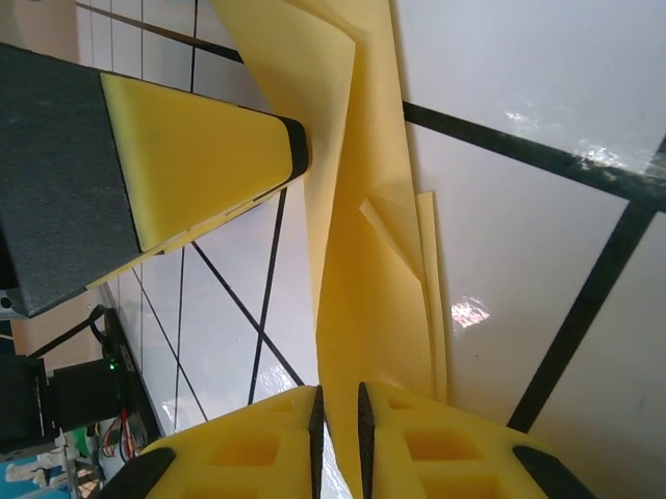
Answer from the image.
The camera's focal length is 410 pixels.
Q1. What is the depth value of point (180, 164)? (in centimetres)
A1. 8.6 centimetres.

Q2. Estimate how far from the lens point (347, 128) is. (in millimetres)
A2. 105 millimetres.

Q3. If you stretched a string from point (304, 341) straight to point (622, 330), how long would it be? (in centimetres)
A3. 9.9 centimetres.

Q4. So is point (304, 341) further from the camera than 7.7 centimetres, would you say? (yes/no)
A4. Yes.

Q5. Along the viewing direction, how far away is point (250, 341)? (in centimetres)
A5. 18.2 centimetres.

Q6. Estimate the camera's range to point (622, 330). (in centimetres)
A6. 6.5 centimetres.

